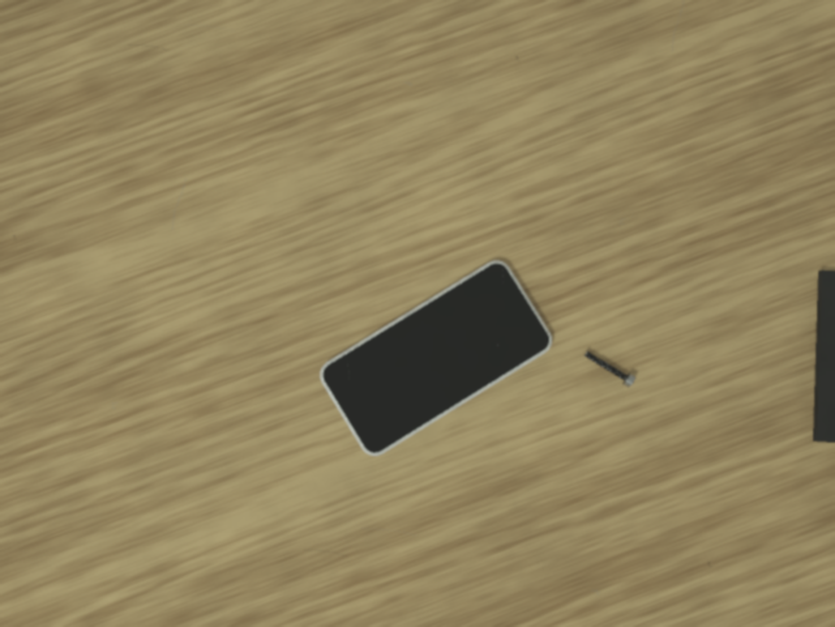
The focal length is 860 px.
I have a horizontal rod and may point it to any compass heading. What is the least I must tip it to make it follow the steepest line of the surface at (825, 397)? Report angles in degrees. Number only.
2
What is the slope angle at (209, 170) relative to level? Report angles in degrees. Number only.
0
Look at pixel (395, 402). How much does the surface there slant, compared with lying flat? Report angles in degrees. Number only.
0
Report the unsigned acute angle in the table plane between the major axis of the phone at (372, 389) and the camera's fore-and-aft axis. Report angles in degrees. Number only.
58
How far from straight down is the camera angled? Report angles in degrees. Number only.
4
